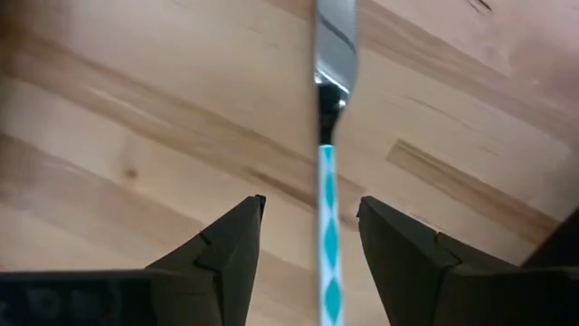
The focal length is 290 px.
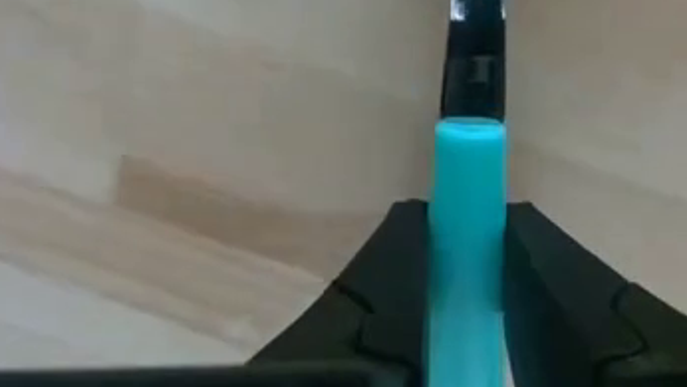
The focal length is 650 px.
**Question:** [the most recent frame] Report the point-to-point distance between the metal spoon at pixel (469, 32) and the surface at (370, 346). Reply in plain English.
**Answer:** approx 1.8 inches

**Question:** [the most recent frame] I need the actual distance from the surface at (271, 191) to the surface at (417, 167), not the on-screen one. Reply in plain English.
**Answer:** It comes to 1.1 inches.

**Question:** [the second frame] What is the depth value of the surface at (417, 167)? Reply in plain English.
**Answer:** I'd say 4.5 inches.

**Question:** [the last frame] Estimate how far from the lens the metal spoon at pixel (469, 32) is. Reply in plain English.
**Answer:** Looks like 3.4 inches.

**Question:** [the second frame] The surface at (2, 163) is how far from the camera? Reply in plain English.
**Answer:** Roughly 5.2 inches.

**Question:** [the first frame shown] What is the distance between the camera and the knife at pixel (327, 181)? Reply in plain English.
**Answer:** Roughly 5.6 inches.

